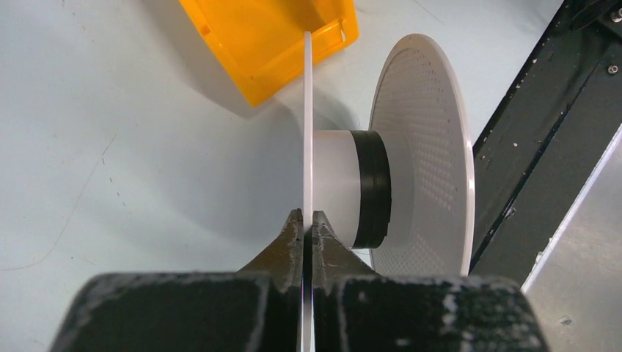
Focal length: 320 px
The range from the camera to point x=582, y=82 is thirty-three centimetres.
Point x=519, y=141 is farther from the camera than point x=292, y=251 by twenty-four centimetres.
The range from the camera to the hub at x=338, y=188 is eighteen centimetres.
